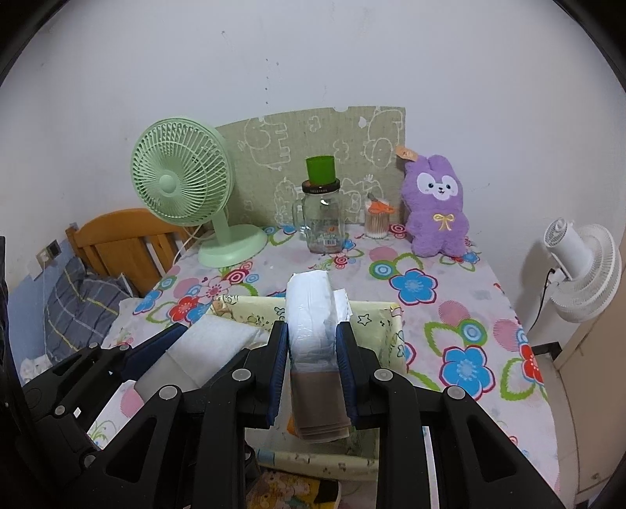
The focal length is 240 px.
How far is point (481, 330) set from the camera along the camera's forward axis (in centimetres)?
27.7

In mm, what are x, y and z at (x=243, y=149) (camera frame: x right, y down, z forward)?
(-164, -289, 520)

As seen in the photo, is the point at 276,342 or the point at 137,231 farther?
the point at 137,231

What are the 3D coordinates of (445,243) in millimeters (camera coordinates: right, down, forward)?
(259, -47, 412)

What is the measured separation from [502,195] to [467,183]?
0.386 ft

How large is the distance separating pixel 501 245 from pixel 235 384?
29.21 inches

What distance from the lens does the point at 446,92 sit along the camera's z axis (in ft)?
1.171

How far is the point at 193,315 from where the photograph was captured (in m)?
0.378

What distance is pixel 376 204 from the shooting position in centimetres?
47.0

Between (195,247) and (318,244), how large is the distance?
34.2 centimetres

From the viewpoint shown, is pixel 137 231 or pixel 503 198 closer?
pixel 503 198

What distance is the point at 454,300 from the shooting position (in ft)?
1.098

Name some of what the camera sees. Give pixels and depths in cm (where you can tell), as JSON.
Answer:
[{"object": "clear plastic packet", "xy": [309, 298]}, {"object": "foam pack", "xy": [211, 345], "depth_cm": 12.3}]

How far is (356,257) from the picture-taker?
46.3 cm

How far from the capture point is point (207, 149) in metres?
0.326

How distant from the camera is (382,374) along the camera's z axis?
78 mm

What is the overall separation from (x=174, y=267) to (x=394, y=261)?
50.1 centimetres

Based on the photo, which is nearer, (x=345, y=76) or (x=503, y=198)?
(x=345, y=76)
